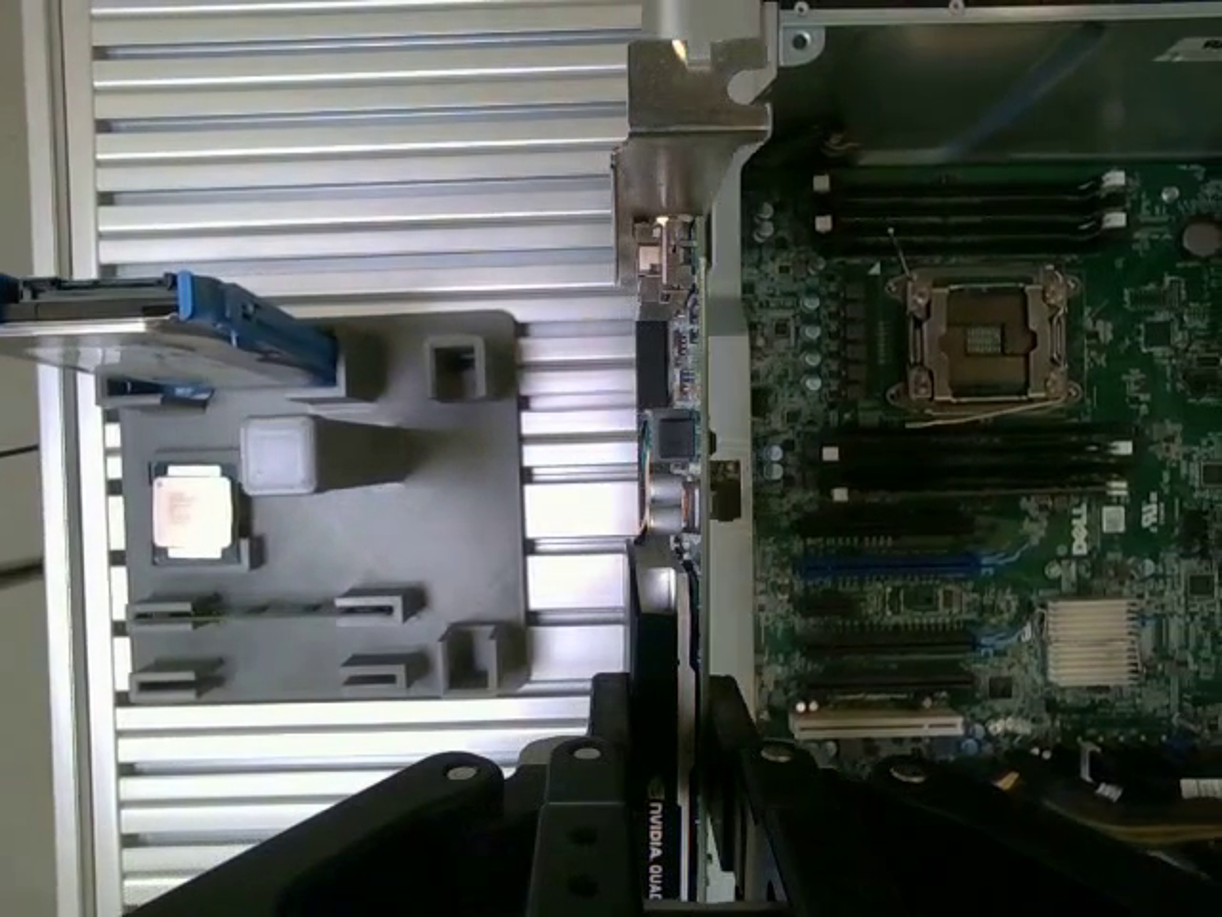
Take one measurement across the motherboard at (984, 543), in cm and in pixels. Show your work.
True size ~ 30.3 cm
Endpoints: (981, 167), (986, 755)
Size in the image = sqrt((986 - 981)**2 + (755 - 167)**2) = 588 px
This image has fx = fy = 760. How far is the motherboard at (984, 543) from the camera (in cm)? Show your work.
Depth = focal length * true size / size in the image = 760 * 30.3 / 588 = 39.2 cm
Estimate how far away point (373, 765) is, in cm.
41.9
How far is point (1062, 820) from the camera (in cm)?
9.4
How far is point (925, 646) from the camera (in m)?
0.39
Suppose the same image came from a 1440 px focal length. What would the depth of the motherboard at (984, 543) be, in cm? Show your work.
Depth = focal length * true size / size in the image = 1440 * 30.3 / 588 = 74.2 cm
